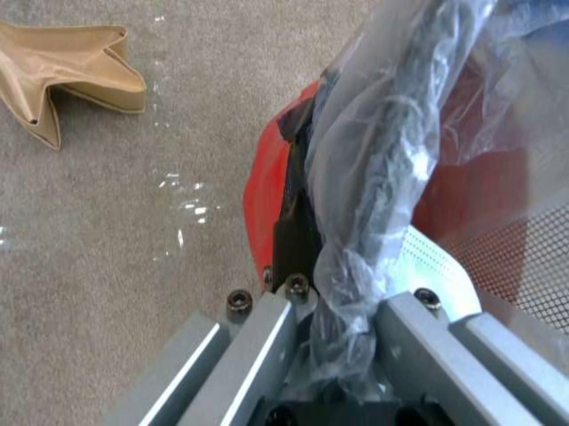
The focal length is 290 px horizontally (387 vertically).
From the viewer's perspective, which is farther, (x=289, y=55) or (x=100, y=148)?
(x=289, y=55)

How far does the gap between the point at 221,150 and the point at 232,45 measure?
0.426ft

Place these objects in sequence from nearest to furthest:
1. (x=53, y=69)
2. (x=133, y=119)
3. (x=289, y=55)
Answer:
(x=53, y=69)
(x=133, y=119)
(x=289, y=55)

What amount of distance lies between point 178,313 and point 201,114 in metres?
0.204

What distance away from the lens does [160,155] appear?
377mm

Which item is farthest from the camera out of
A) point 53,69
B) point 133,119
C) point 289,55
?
point 289,55

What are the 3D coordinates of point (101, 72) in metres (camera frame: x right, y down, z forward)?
(-0.198, -0.115, 0.312)

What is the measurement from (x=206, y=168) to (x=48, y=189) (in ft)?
0.589

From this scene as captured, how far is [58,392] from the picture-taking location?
0.302 meters

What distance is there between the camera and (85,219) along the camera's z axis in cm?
33.6

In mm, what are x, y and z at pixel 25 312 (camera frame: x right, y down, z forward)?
(-276, 80, 305)

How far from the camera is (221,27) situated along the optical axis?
43.5cm

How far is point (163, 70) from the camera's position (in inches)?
15.65

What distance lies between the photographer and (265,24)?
45.9cm

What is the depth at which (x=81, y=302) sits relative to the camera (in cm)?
32.0

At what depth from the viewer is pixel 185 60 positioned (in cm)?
41.1

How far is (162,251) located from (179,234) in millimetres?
26

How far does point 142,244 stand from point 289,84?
0.280 meters

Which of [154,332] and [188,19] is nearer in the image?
[154,332]

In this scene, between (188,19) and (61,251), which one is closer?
(61,251)

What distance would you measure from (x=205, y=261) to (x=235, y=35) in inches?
10.35

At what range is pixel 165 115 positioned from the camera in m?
0.388

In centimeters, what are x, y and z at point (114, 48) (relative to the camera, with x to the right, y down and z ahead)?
(-18.4, -13.4, 31.1)
